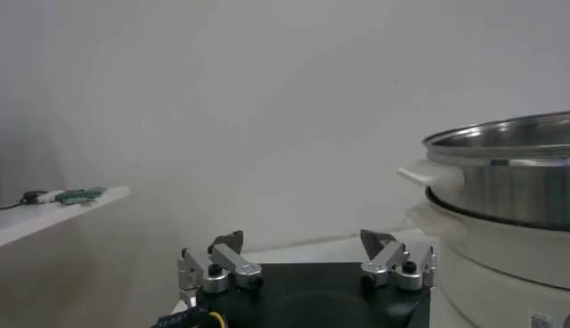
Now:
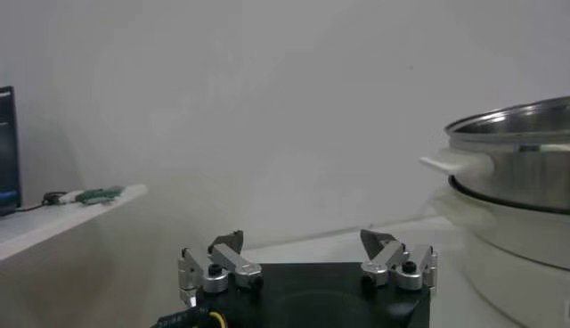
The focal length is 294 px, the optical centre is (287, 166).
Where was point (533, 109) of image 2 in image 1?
[506, 125]
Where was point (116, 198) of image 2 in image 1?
[96, 199]
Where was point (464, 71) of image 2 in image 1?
[447, 86]
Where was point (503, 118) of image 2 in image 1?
[478, 133]
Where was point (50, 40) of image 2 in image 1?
[38, 37]
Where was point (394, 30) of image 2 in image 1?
[381, 44]
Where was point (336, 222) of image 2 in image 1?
[319, 230]
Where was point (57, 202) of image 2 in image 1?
[36, 202]
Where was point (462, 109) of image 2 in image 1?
[445, 122]
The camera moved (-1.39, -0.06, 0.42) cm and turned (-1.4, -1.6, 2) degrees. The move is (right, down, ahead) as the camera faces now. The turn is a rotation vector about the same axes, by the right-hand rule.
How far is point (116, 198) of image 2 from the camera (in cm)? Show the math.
In image 1: (96, 199)
Lens distortion: small
Corrected for the turn = (96, 199) rotated by (1.4, 1.6, -2) degrees = (109, 198)
Parallax in x = 109 − 116 = -7 px, too small to triangulate
Estimated depth ≈ 48.3 cm
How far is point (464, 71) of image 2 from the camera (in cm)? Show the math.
In image 1: (447, 86)
Lens distortion: small
Corrected for the turn = (447, 86) rotated by (1.4, 1.6, -2) degrees = (456, 71)
Parallax in x = 456 − 464 = -8 px, too small to triangulate
Estimated depth ≈ 59.0 cm
